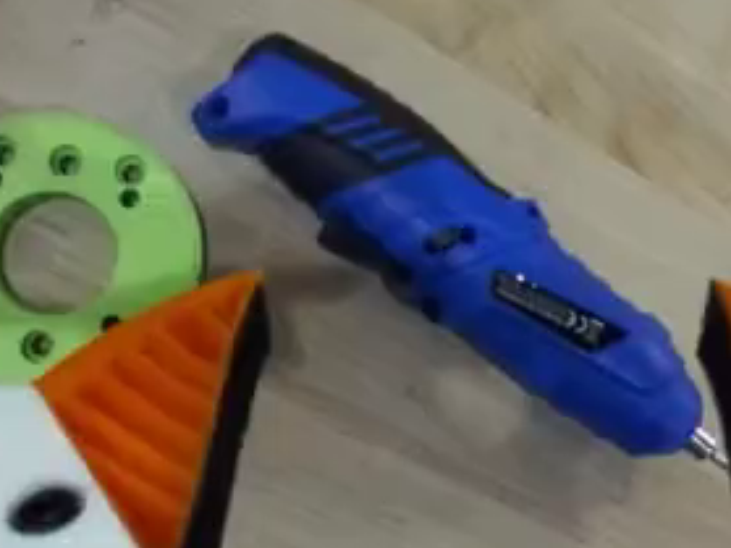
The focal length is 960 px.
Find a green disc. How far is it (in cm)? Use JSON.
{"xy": [48, 245], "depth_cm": 31.7}
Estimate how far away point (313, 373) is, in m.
0.339
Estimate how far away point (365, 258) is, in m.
0.323
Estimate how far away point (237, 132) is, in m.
0.302
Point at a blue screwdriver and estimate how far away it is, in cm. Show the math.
Pixel: (465, 274)
Edge pixels: (432, 317), (522, 198)
Apparent size = √((522 - 432)² + (317 - 198)²) = 149 px
Physical size ≈ 5.0 cm
Depth = focal length × physical size / apparent size = 960 × 5.0 / 149 = 32.2 cm
